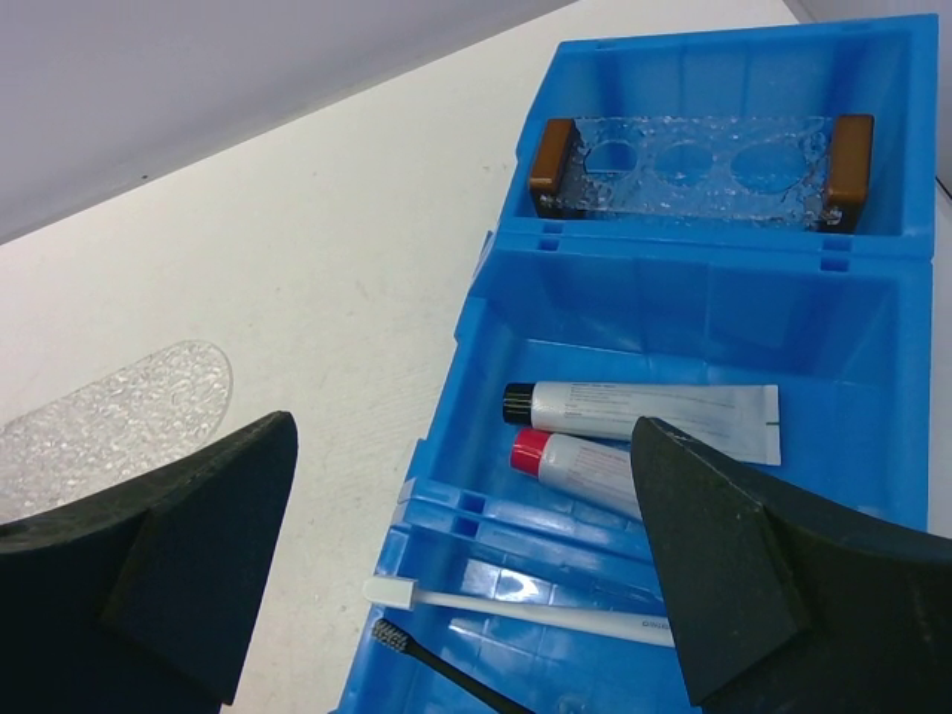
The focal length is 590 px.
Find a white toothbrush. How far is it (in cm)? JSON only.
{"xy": [384, 591], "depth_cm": 29.9}
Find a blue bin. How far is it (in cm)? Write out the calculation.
Location: (818, 316)
Edge pixels: (463, 309), (930, 318)
Span in pixels = √((930 − 463)² + (318 − 309)²) = 467 px
True span ≈ 24.1 cm
Distance = focal length × true span ÷ span in pixels = 590 × 24.1 ÷ 467 = 30.4 cm
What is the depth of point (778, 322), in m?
0.31
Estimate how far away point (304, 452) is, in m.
0.44
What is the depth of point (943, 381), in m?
0.33
